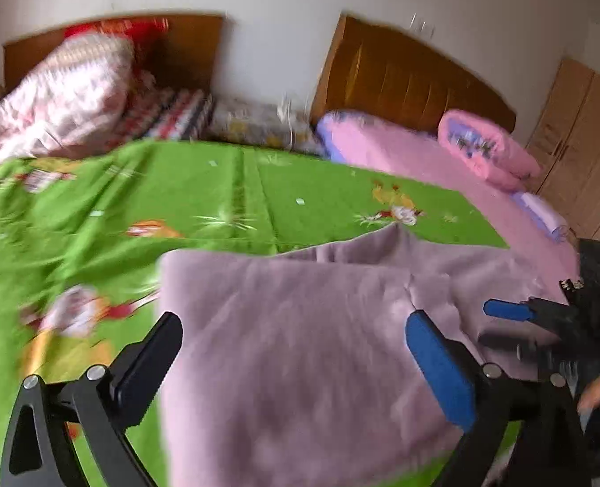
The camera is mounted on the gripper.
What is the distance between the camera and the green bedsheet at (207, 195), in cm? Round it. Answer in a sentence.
Measured from the camera, the green bedsheet at (207, 195) is 35 cm away.

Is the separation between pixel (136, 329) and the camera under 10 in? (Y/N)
Y

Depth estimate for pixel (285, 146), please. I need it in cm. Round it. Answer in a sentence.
Pixel (285, 146) has a depth from the camera of 119 cm.

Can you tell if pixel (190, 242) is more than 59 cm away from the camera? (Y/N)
N

